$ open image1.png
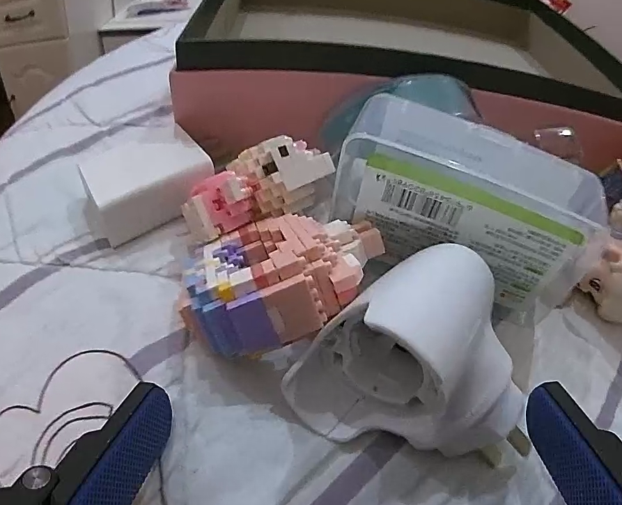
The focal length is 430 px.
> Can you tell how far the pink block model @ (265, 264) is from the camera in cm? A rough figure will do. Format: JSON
{"value_cm": 12}
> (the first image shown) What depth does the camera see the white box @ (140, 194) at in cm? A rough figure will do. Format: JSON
{"value_cm": 15}
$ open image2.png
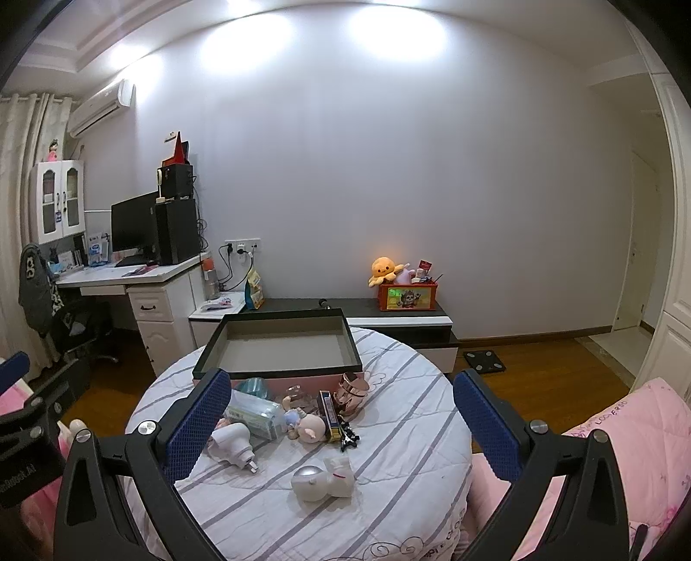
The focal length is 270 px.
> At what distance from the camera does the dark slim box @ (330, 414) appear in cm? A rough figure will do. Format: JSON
{"value_cm": 34}
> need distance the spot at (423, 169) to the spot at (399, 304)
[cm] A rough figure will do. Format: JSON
{"value_cm": 82}
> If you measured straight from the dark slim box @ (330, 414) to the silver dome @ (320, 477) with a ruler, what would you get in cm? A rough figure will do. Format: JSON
{"value_cm": 11}
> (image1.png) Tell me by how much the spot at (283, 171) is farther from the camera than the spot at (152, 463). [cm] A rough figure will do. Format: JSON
{"value_cm": 5}
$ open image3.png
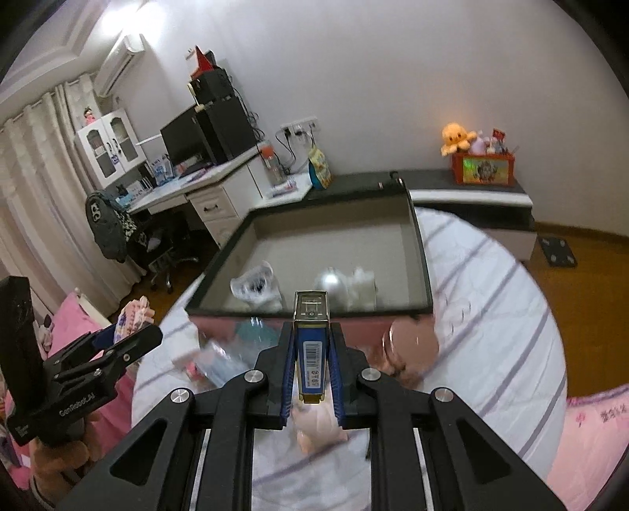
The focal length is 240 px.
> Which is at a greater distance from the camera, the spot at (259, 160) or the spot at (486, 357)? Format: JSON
{"value": "spot at (259, 160)"}
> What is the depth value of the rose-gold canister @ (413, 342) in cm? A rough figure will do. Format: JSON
{"value_cm": 17}
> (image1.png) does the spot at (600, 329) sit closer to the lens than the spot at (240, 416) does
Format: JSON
{"value": false}
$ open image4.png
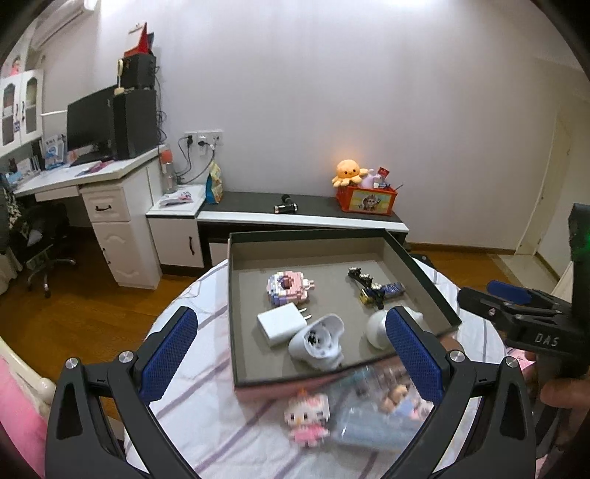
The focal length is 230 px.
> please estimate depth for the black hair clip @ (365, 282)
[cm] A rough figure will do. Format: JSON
{"value_cm": 32}
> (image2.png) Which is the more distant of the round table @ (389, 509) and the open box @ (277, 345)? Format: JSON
{"value": "open box"}
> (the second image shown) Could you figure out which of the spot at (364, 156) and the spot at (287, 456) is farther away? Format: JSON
{"value": "spot at (364, 156)"}
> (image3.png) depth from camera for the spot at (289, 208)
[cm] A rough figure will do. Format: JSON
{"value_cm": 41}
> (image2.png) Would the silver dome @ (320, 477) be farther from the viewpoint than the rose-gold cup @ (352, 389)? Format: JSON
{"value": false}
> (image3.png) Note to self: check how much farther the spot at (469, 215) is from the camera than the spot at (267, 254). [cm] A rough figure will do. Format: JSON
{"value_cm": 51}
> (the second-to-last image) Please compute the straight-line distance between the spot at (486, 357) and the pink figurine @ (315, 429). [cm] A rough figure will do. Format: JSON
{"value_cm": 16}
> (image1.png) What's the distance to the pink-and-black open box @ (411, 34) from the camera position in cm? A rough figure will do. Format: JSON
{"value_cm": 32}
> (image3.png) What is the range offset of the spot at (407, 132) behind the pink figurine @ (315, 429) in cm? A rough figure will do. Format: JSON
{"value_cm": 92}
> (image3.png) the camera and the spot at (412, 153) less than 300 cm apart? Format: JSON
{"value": true}
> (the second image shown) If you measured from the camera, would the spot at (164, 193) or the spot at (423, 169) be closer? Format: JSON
{"value": "spot at (164, 193)"}
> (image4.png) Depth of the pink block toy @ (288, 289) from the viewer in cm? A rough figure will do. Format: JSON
{"value_cm": 29}
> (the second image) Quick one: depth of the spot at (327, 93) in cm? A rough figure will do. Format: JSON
{"value_cm": 127}
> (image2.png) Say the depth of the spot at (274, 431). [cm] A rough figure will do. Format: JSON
{"value_cm": 31}
